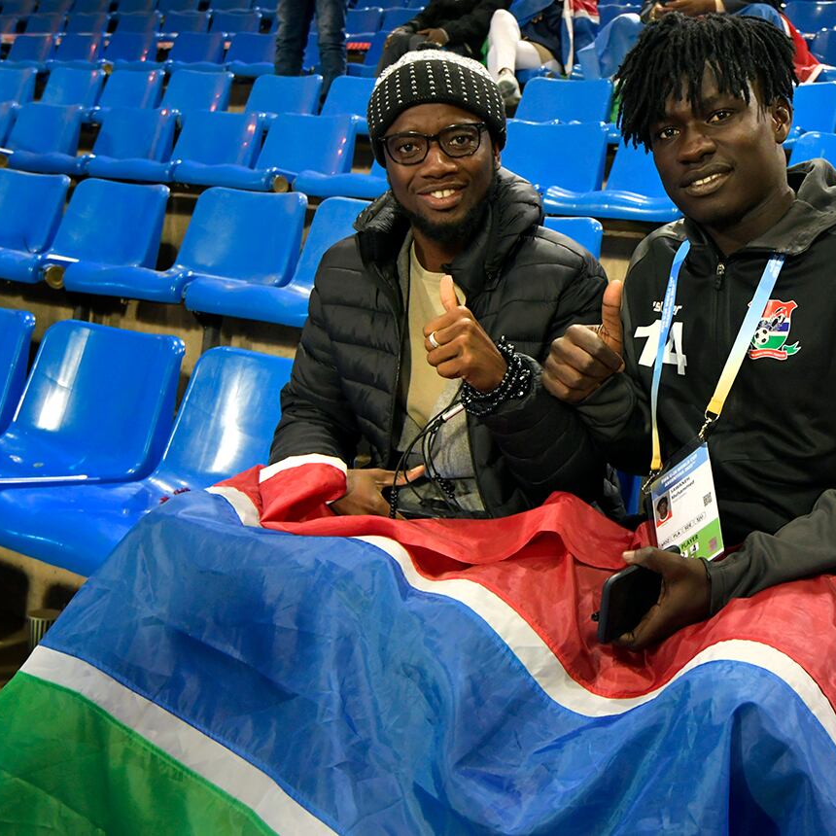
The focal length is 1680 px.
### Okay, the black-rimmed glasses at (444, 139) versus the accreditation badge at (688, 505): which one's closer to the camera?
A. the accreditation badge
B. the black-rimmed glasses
A

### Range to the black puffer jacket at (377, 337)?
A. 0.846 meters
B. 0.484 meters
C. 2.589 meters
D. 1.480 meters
C

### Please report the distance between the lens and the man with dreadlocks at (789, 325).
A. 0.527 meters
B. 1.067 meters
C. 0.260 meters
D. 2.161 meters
D

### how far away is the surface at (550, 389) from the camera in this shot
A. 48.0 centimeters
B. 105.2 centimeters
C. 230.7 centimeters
C

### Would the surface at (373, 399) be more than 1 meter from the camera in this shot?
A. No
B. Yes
B

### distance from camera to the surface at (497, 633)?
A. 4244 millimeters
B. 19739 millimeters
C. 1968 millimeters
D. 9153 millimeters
C

